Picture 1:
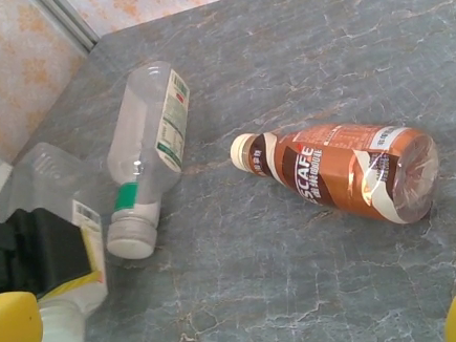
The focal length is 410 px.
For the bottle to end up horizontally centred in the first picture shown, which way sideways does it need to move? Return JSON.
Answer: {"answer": "right"}
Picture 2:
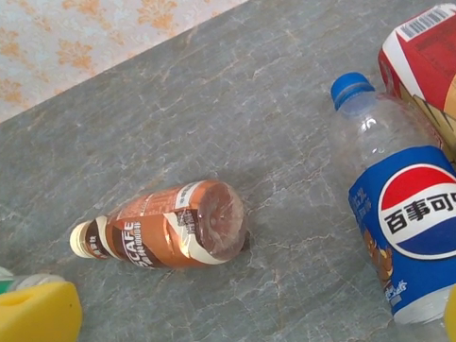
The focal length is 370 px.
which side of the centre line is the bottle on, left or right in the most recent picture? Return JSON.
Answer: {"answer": "right"}
